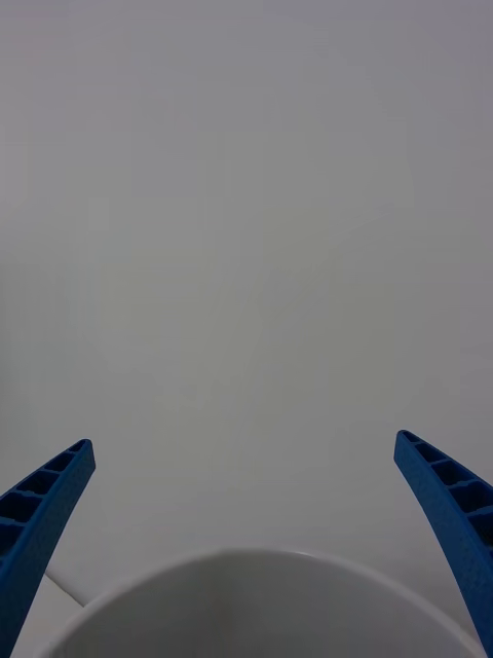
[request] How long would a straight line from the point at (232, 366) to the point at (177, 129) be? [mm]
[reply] Approximately 189 millimetres.
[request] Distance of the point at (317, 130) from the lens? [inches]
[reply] Approximately 9.9 inches.
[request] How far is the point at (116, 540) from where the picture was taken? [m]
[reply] Approximately 0.418 metres.
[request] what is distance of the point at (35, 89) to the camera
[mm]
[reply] Approximately 398 millimetres.
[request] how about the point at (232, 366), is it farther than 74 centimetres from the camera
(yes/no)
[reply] No.
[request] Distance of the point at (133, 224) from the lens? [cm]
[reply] Approximately 34.7 centimetres.
